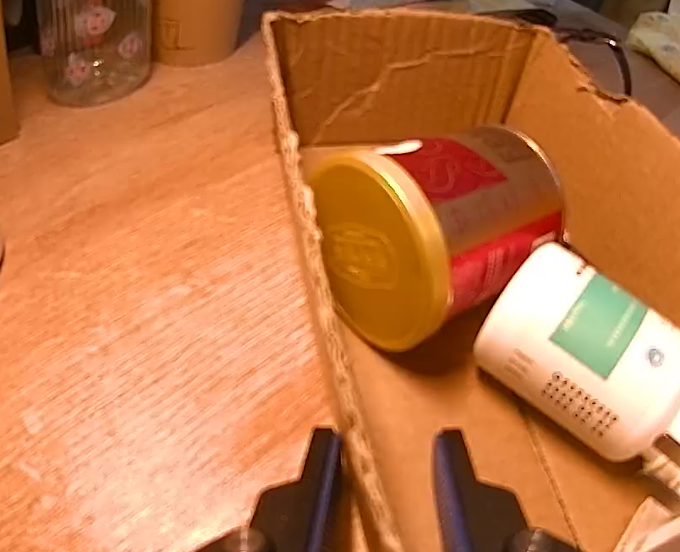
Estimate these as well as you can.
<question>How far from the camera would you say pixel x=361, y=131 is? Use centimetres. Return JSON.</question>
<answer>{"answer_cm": 22.7}</answer>
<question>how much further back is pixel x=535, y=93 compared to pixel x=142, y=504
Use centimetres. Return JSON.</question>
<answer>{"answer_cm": 9.7}</answer>
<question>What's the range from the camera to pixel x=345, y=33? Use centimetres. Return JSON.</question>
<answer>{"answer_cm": 19.3}</answer>
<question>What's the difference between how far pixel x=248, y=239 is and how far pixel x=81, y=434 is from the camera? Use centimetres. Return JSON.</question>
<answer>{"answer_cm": 6.1}</answer>
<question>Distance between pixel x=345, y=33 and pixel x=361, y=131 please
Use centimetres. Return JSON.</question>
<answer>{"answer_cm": 4.8}</answer>
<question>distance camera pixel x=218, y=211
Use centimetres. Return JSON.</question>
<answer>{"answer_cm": 19.5}</answer>
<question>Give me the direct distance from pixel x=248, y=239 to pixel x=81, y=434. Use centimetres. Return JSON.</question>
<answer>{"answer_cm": 9.1}</answer>
